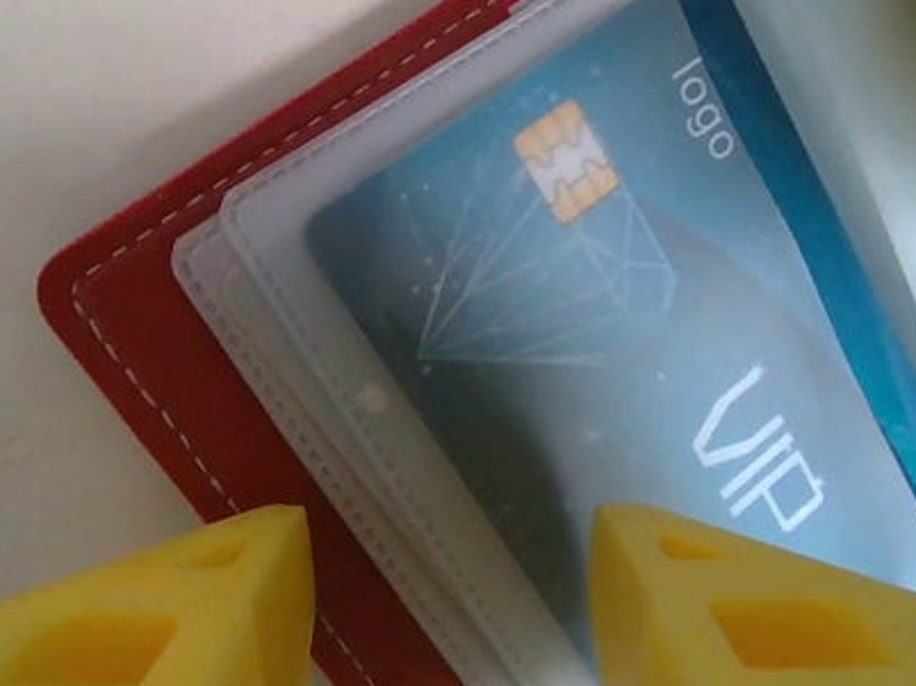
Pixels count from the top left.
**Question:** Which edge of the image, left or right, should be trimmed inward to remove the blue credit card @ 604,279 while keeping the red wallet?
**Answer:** Right

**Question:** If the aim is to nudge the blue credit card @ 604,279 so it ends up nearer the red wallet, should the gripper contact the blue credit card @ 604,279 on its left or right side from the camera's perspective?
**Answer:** Right

